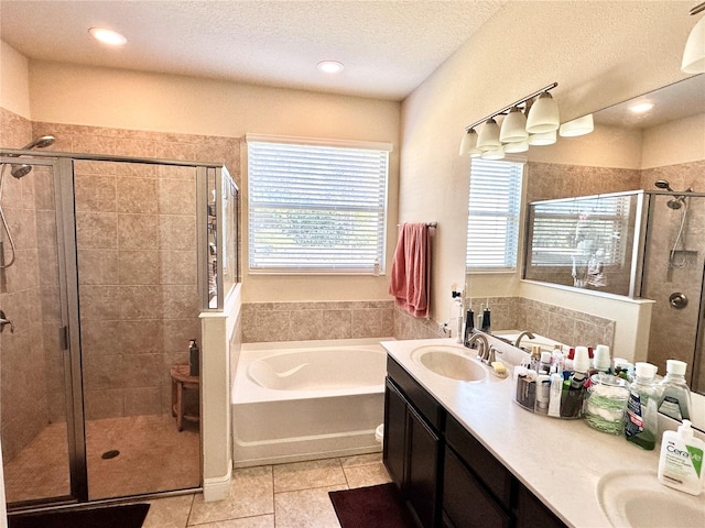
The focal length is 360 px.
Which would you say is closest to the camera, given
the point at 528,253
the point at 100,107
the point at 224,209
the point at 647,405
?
the point at 647,405

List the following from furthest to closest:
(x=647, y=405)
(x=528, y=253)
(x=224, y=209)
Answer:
(x=224, y=209) → (x=528, y=253) → (x=647, y=405)

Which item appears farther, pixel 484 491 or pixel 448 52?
pixel 448 52

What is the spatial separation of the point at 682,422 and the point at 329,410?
1.81 meters

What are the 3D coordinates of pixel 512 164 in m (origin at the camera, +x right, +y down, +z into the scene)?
(0.83, -0.52, 1.86)

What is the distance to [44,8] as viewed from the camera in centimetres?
196

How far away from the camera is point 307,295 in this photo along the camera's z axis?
324 cm

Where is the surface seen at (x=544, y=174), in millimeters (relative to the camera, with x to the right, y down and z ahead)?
(899, -420, 1676)

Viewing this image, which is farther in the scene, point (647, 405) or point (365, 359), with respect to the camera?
point (365, 359)

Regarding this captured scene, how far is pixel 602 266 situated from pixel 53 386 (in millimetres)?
2855

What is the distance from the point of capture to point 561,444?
1.13 metres

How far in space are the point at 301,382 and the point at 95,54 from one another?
287cm

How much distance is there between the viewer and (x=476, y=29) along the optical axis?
2066 millimetres

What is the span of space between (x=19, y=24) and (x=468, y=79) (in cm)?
270

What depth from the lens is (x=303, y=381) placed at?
3.10m

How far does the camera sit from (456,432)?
1.37 m

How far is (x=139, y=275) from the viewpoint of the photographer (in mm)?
2586

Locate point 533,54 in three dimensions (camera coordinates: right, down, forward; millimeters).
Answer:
(856, -991, 1692)

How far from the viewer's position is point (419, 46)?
2264 mm

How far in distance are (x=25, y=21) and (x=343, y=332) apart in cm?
301

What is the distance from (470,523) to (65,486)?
217cm

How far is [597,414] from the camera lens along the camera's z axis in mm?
1213

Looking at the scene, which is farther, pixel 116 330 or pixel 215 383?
pixel 116 330
